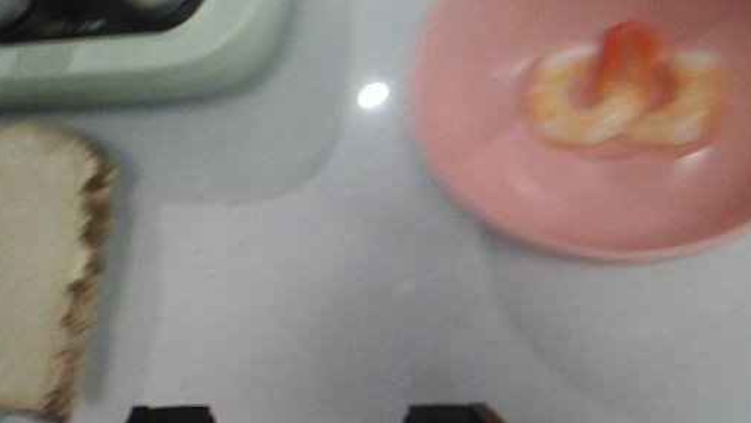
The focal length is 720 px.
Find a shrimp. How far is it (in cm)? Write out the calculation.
Location: (685, 118)
Opposite edges: (659, 143), (714, 57)
Size in pixels = √((714 - 659)² + (143 - 57)²) = 102 px
Physical size ≈ 3.7 cm
Distance from the camera = focal length · physical size / size in pixels = 720 · 3.7 / 102 = 26.1 cm
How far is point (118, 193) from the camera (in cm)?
37.2
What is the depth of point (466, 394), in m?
0.284
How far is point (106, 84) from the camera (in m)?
0.334
